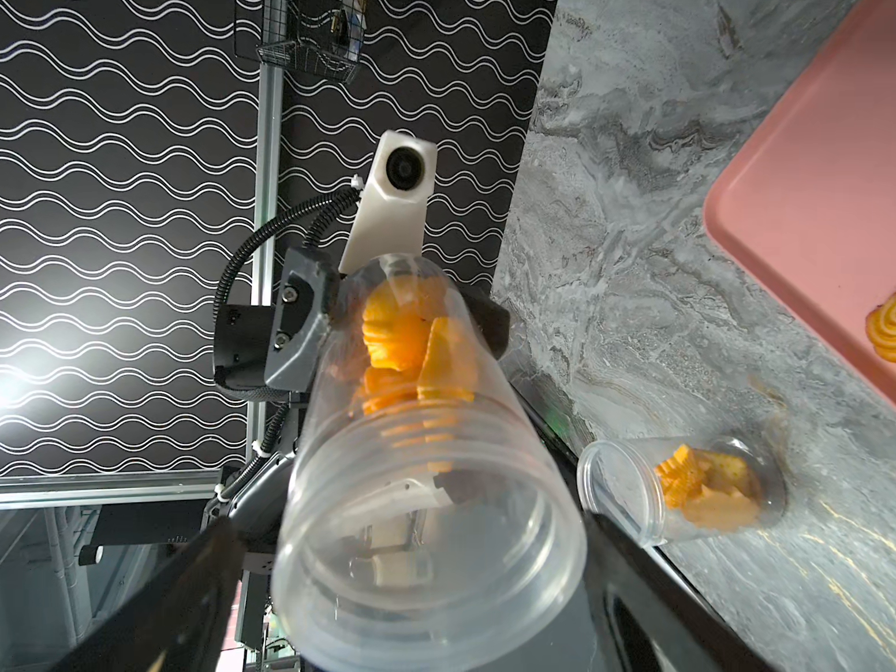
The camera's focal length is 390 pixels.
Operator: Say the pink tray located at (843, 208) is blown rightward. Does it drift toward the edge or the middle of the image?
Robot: the edge
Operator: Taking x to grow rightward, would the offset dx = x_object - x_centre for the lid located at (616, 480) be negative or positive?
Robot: positive
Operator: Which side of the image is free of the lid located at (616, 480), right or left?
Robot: left
